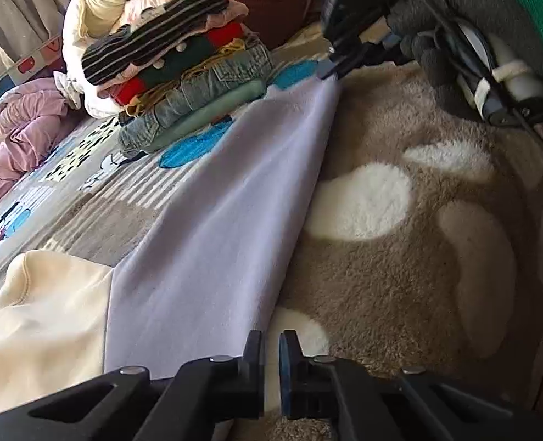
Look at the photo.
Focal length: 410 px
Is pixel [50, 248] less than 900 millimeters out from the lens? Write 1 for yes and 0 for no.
1
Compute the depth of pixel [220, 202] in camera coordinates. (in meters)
~0.287 meters
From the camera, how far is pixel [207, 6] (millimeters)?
~435 millimeters
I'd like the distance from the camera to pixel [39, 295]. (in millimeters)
~337 millimeters
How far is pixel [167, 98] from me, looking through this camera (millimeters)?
~488 millimeters
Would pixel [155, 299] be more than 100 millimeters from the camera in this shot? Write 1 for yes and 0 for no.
1
